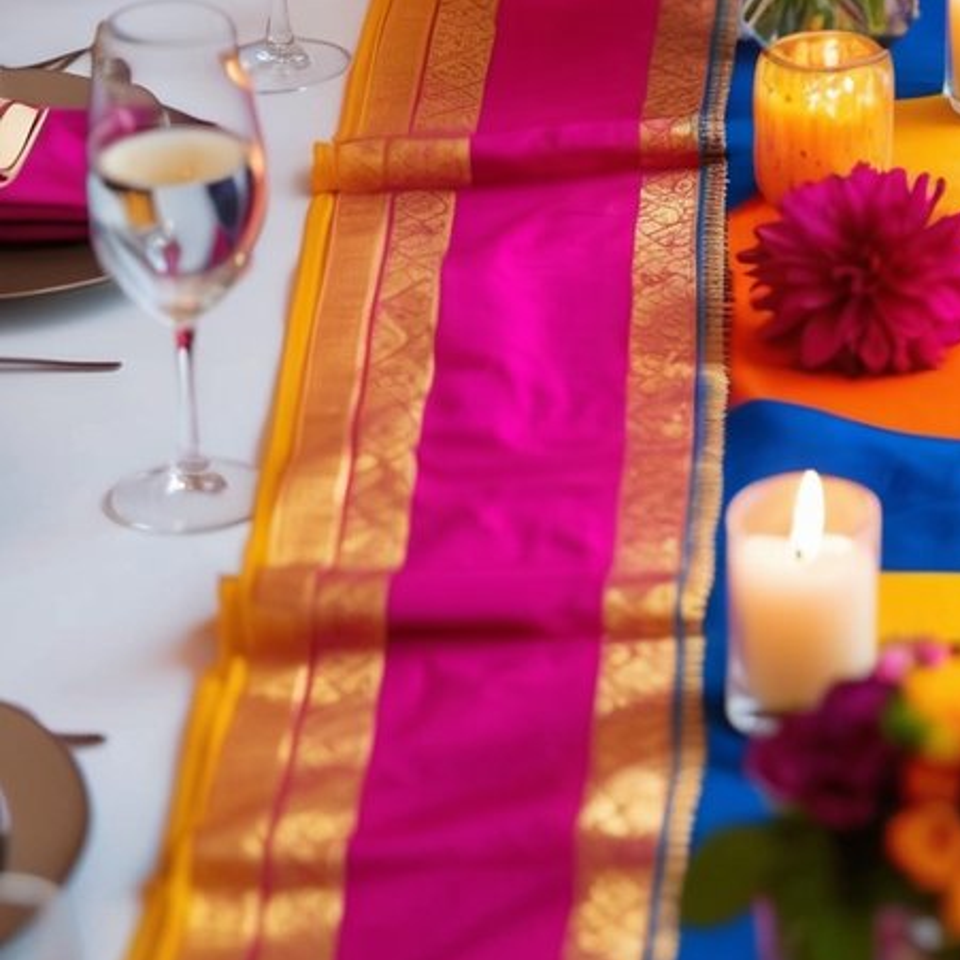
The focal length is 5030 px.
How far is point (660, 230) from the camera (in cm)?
238.0
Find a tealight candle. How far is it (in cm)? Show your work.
Position in the image: (797, 592)
Edges: (760, 726), (818, 473)
Apparent span = √((818 − 760)² + (726 − 473)²) = 260 px
Actual span ≈ 10.6 cm
Distance from the camera = focal length × actual span ÷ apparent span = 5030 × 10.6 ÷ 260 = 205.1 cm
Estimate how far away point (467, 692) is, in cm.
210.5
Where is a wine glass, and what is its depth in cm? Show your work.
Position in the image: (175, 220)
Edges: (169, 3), (190, 531)
Apparent span = √((190 − 169)² + (531 − 3)²) = 528 px
Actual span ≈ 22.1 cm
Distance from the camera = focal length × actual span ÷ apparent span = 5030 × 22.1 ÷ 528 = 210.5 cm
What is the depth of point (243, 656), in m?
2.122
